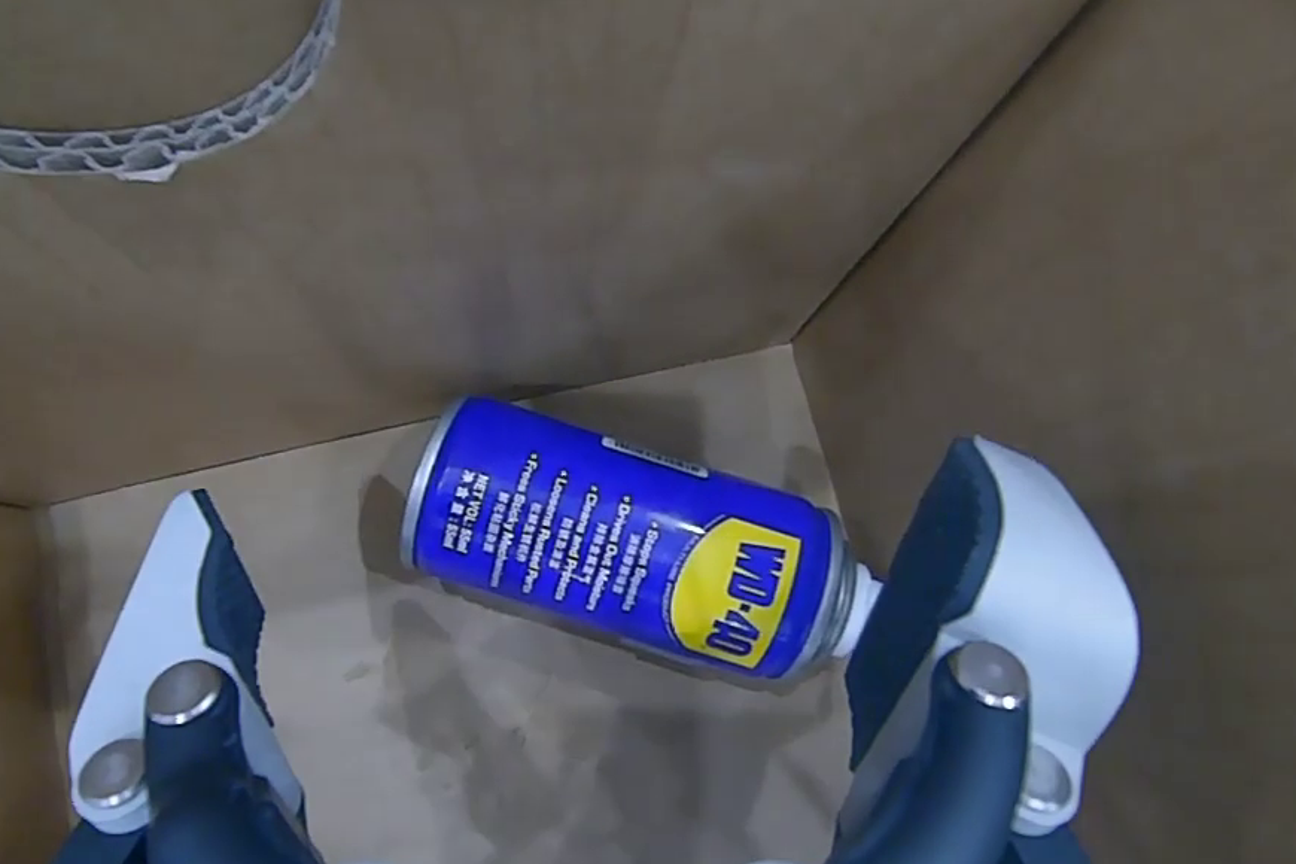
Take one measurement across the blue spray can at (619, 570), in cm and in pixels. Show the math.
True span ≈ 4.1 cm
Edges: (598, 638), (656, 458)
Span in pixels = √((656 − 598)² + (638 − 458)²) = 189 px
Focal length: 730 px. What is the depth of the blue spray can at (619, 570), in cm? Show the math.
Depth = focal length × true span / span in pixels = 730 × 4.1 / 189 = 15.8 cm
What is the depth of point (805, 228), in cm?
14.1
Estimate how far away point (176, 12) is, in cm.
7.0
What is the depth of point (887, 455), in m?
0.172
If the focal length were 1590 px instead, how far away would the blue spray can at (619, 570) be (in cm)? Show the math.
Depth = focal length × true span / span in pixels = 1590 × 4.1 / 189 = 34.5 cm
